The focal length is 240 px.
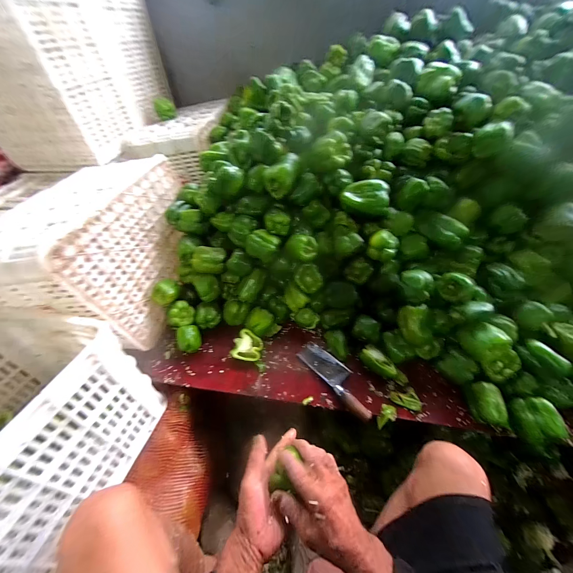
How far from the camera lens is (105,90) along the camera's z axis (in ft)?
2.635

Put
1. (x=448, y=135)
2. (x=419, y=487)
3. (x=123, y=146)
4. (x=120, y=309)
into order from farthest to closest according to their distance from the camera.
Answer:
1. (x=123, y=146)
2. (x=448, y=135)
3. (x=120, y=309)
4. (x=419, y=487)

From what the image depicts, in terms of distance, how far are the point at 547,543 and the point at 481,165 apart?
2.831 feet

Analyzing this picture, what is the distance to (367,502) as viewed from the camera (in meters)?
0.637

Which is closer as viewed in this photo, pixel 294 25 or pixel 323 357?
pixel 323 357

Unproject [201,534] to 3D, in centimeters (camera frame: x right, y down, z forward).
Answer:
(-20.1, 58.8, 57.7)

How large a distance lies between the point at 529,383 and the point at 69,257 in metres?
0.973

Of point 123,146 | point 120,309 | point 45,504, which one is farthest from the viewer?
point 123,146

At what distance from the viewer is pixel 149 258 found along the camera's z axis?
2.144ft

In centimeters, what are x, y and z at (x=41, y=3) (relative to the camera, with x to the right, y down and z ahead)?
(-61.6, -71.2, 61.2)

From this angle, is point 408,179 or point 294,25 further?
point 294,25

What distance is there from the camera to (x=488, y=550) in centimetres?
34.2

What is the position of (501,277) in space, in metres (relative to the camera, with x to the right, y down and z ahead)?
(0.514, -0.021, 0.582)

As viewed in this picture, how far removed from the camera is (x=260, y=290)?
669mm

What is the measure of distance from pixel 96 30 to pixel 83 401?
3.521ft

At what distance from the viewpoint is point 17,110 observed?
745 millimetres

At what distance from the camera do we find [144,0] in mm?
889

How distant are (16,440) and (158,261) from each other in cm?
46.0

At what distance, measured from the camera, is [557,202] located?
1.757ft

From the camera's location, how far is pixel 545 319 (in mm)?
549

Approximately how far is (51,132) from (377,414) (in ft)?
4.136

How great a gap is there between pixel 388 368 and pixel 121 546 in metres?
0.546
